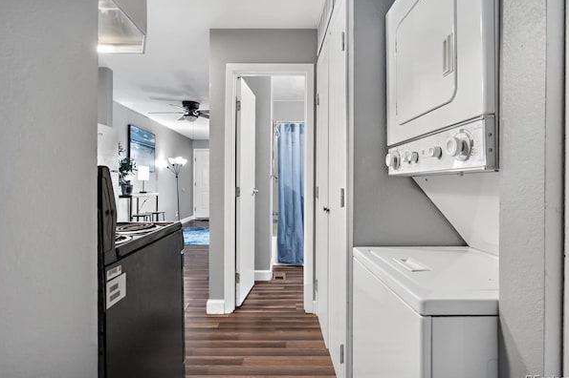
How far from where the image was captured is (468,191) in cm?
120

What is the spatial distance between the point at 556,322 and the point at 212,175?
2.70 metres

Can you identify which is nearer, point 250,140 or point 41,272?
point 41,272

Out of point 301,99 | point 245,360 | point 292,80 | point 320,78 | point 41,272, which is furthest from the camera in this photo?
point 301,99

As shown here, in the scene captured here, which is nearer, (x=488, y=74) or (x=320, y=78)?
(x=488, y=74)

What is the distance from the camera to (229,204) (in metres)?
3.11

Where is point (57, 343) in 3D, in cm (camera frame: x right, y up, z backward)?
(-41, -28, -67)

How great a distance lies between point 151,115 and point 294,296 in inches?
221

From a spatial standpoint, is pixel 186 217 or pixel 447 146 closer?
pixel 447 146

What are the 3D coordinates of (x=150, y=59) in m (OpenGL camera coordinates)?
(-1.48, 1.43, -4.07)

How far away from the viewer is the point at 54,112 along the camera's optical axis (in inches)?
26.0

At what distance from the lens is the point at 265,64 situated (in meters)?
3.12

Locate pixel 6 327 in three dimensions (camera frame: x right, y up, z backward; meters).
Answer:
(-0.43, -0.22, -0.58)

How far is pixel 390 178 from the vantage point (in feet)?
5.03

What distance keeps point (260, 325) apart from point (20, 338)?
2396mm

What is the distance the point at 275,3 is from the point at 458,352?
8.41 ft

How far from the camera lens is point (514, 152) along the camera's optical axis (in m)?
0.76

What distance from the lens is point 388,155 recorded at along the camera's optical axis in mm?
1447

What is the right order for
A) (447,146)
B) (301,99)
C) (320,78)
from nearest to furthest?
(447,146) < (320,78) < (301,99)

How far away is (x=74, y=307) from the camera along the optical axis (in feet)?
2.40

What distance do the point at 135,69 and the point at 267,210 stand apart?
2.35 m

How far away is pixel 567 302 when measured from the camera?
65 cm

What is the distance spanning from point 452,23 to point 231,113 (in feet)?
7.43
